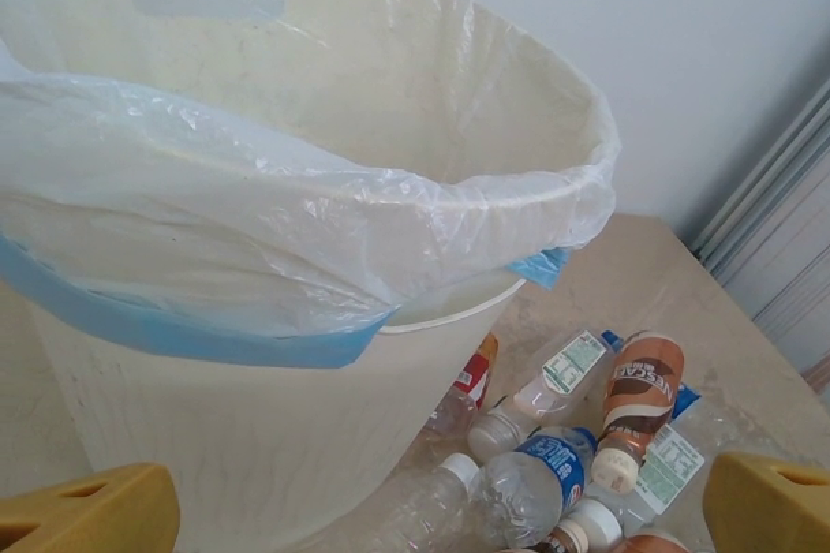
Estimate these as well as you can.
Operator: To slide the white cap @ column 614, row 467 to the horizontal centre of the photo, which way should it move, right or left?
Robot: left
Operator: Would cropping away the left half of this picture keep the white cap @ column 614, row 467 in view?
Robot: yes
